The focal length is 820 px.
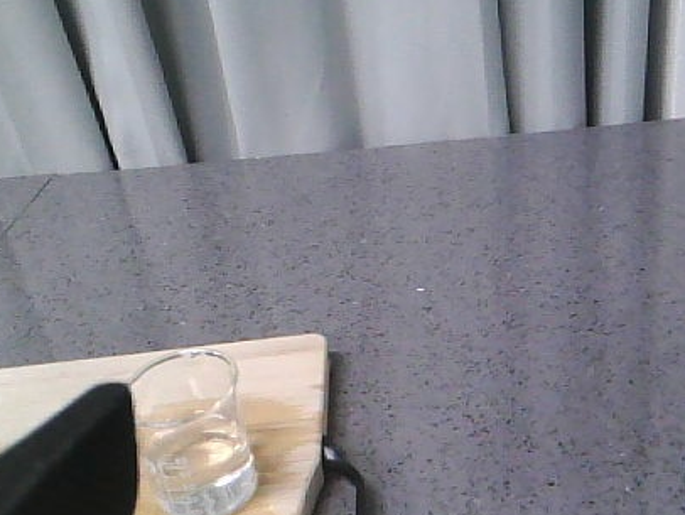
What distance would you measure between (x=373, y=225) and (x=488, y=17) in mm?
213

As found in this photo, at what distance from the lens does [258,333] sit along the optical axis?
524mm

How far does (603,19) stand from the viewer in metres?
0.692

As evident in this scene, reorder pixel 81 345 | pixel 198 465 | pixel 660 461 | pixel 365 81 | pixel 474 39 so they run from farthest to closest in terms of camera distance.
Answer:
1. pixel 365 81
2. pixel 474 39
3. pixel 81 345
4. pixel 660 461
5. pixel 198 465

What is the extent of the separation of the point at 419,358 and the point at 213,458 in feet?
0.506

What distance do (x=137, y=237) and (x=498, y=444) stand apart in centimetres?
35.7

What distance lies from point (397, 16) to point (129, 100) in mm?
247

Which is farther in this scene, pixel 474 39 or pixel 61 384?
pixel 474 39

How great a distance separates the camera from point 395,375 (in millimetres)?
468

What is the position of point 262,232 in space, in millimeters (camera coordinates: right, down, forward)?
(-61, -20, 638)

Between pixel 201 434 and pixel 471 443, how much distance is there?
13.5 cm

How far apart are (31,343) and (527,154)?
0.408 meters

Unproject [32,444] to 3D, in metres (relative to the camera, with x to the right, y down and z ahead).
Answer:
(-0.034, 0.021, 0.099)

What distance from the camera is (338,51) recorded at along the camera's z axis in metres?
0.730

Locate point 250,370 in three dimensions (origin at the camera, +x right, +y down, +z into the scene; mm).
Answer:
(-49, 61, 463)

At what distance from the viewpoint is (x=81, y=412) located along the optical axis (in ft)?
0.347

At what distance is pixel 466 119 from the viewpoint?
2.414ft

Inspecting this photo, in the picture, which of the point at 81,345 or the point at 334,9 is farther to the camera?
the point at 334,9

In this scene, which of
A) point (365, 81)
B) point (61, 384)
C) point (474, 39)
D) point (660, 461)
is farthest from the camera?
point (365, 81)

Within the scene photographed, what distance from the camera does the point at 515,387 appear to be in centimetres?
44.3

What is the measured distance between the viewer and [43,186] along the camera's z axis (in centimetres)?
76.7

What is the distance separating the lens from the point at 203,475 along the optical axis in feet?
1.181

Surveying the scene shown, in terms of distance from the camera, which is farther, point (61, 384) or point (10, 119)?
point (10, 119)
